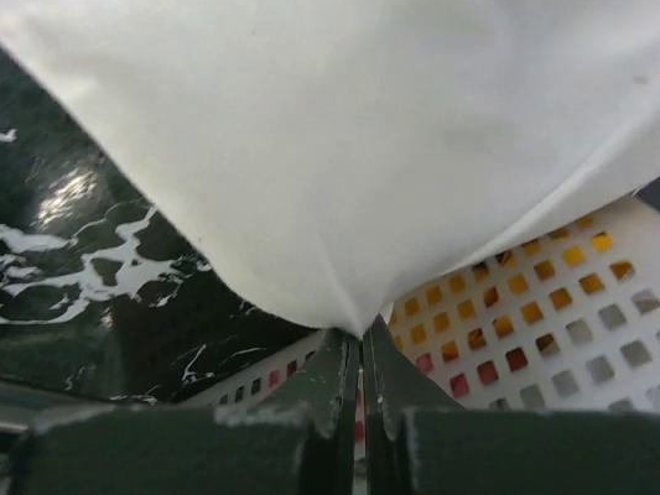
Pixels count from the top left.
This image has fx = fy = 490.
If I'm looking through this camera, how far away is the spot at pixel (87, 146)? 13.8 cm
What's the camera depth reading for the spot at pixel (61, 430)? 3.4 cm
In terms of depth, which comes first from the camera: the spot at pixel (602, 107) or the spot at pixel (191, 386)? the spot at pixel (602, 107)
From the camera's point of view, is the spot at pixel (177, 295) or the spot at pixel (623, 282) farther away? the spot at pixel (177, 295)
